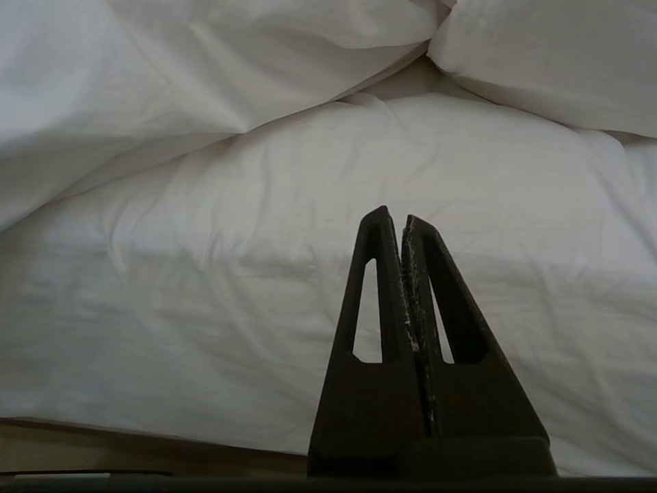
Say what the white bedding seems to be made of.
Woven fabric, possibly cotton
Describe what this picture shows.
A dark two-fingered gripper with its fingers together points over a bed covered in rumpled white bedding.
Quick one: depth of the bed near (139, 365)? No need to be exact. Answer in a sentence.
I'd estimate 36 cm.
In the actual world, the bed near (139, 365) is how far from point (155, 242)? No need to be exact. Tell me briefly.
12 cm or so.
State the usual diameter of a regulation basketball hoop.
18 inches (about 46 cm)
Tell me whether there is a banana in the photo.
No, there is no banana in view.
